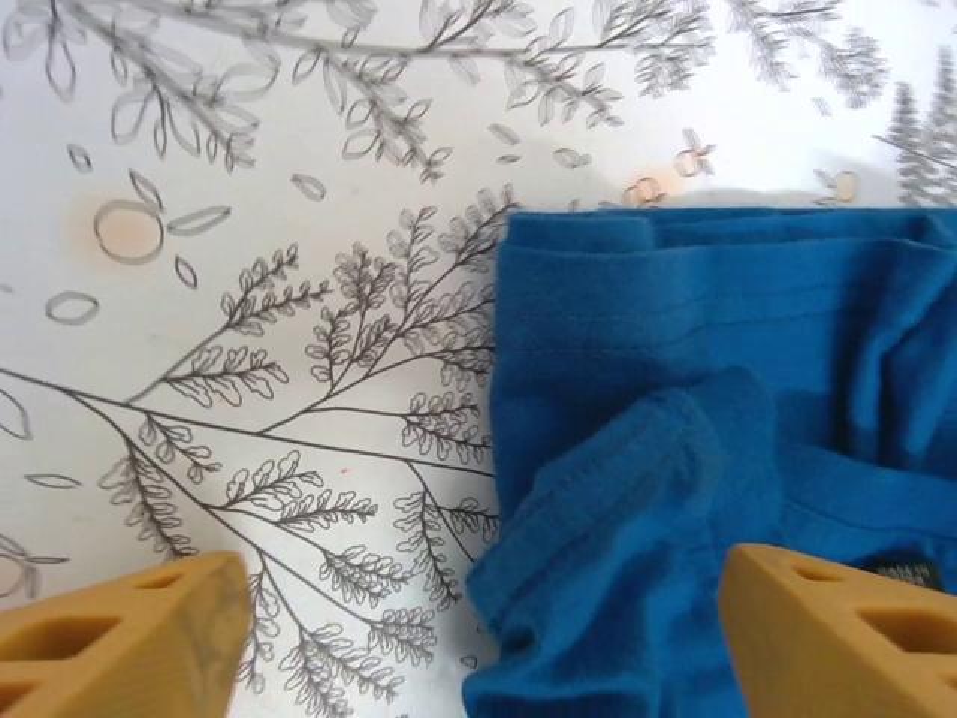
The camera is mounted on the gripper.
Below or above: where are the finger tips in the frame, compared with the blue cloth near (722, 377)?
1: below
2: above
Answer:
1
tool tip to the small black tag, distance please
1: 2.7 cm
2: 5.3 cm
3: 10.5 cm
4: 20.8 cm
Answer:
3
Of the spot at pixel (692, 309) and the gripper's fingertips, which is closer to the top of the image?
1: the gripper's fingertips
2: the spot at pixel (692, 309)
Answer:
2
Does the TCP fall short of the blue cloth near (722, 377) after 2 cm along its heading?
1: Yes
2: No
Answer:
1
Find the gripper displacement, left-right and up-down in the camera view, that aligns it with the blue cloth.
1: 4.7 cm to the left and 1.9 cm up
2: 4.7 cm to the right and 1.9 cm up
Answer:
2
